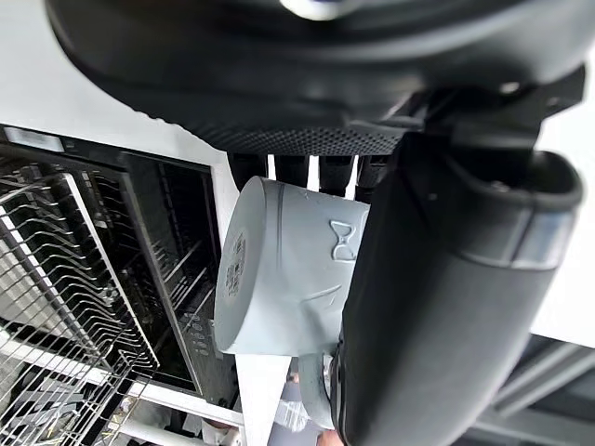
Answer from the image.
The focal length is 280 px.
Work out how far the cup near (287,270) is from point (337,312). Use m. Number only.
0.023
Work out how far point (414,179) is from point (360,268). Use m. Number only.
0.025
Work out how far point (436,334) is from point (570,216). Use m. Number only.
0.026
